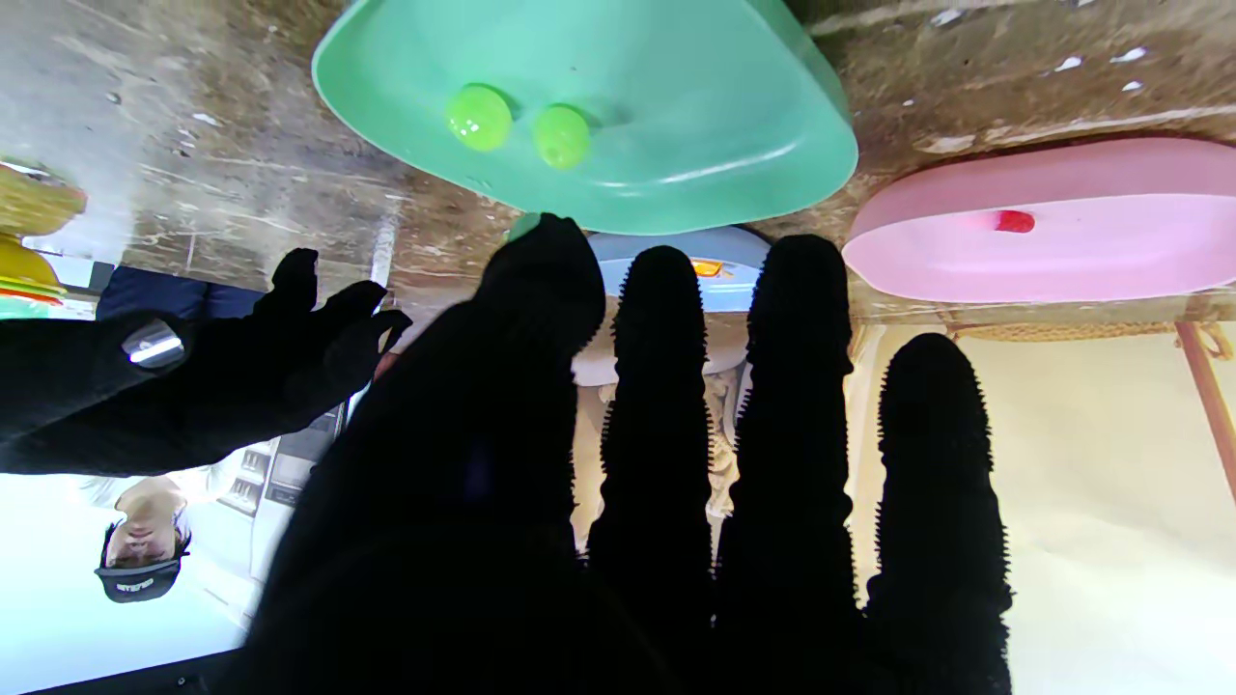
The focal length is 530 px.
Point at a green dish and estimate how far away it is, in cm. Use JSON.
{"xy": [677, 125], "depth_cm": 17.6}
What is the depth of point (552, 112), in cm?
17.4
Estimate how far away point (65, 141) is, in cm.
25.5
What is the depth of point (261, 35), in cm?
15.6
